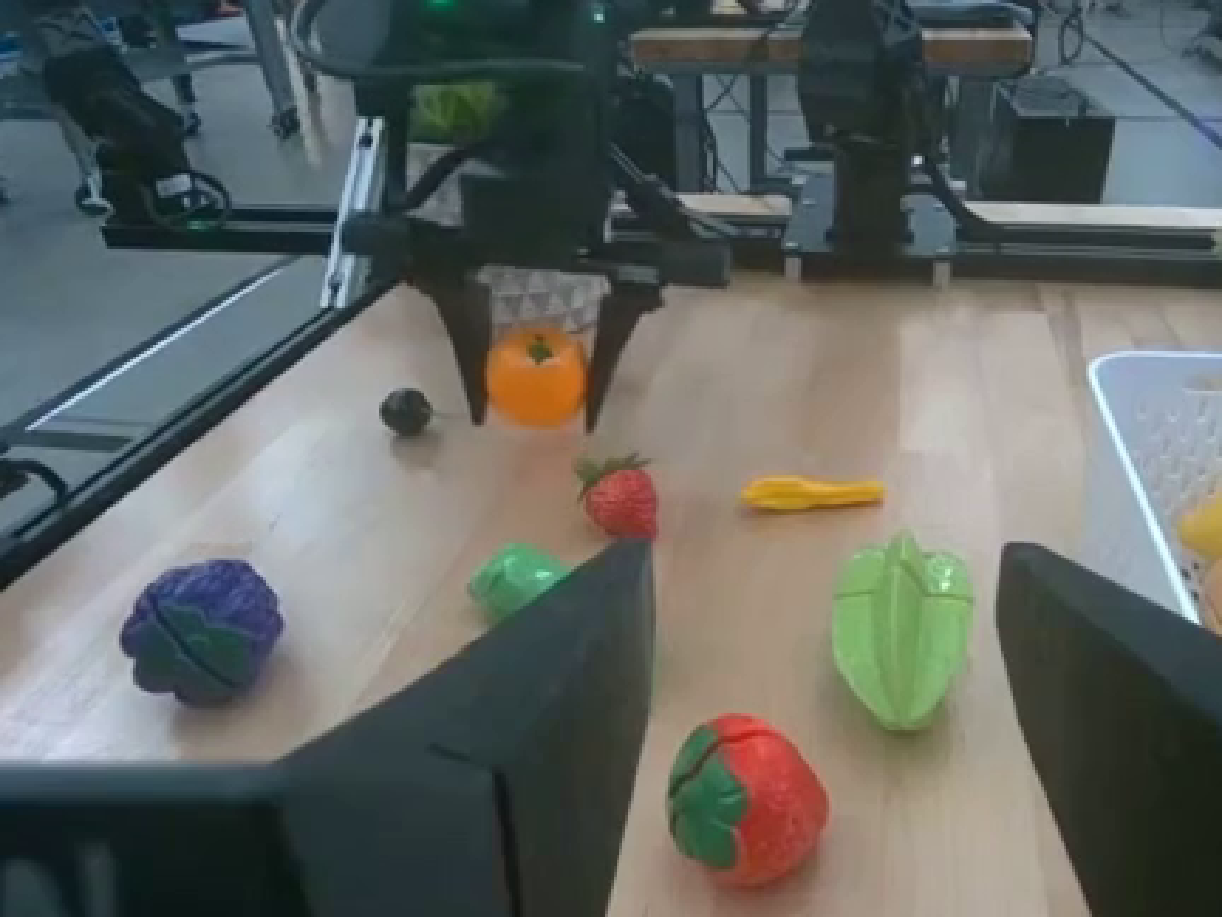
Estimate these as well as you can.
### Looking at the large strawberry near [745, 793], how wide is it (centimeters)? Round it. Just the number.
4

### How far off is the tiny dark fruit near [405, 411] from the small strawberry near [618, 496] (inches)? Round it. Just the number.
6

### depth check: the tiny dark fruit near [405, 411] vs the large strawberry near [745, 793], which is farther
tiny dark fruit

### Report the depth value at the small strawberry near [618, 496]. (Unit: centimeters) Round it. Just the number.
40

